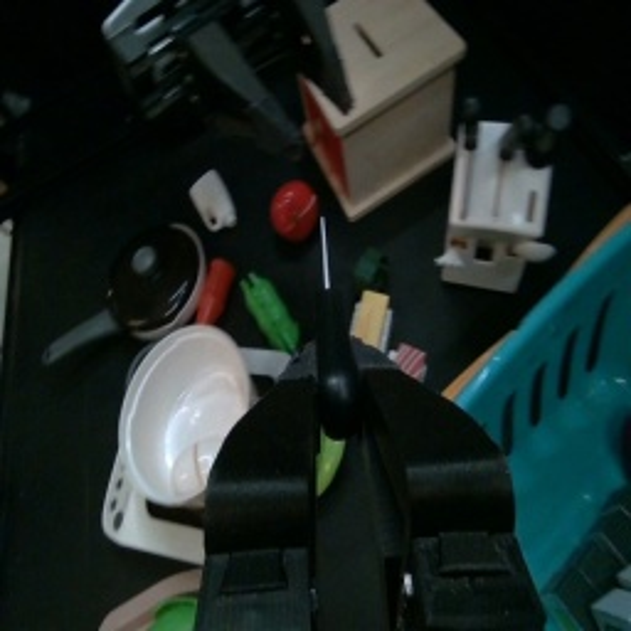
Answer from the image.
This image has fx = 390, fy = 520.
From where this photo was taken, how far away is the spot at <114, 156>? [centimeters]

61.5

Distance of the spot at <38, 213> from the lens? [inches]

23.4

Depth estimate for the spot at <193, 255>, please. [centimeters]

45.5

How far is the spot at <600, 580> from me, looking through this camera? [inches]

10.4

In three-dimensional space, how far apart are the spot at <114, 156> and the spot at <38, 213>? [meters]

0.132

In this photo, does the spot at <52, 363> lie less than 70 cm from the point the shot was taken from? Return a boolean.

True

